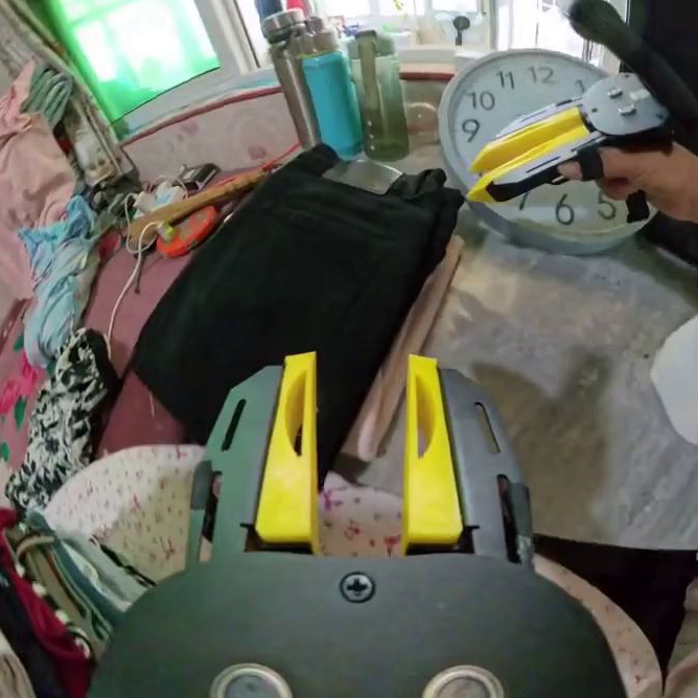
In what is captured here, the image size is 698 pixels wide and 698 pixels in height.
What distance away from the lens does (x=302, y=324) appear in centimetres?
20.1

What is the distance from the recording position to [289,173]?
25.2cm

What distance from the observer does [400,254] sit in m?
0.215

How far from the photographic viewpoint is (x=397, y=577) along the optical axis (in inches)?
1.79

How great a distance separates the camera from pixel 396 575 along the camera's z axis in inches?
1.80

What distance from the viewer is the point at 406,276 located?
0.209 meters

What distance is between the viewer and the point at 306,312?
202 mm

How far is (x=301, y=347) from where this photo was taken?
19.9 cm
